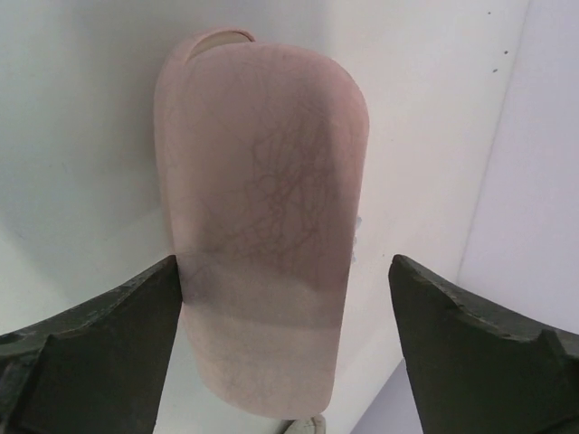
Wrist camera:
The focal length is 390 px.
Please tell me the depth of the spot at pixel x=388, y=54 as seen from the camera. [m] About 0.259 m.
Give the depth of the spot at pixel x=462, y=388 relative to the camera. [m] About 0.089 m.
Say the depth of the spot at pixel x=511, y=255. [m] About 0.664 m.
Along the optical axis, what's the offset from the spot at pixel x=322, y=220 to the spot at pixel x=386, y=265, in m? About 0.301 m.
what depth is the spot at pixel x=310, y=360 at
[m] About 0.144 m.
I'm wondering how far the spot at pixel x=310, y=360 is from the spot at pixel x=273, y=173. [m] About 0.074 m.
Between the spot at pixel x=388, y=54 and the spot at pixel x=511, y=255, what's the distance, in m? About 0.544 m.
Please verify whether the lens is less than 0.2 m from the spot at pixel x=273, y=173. Yes.
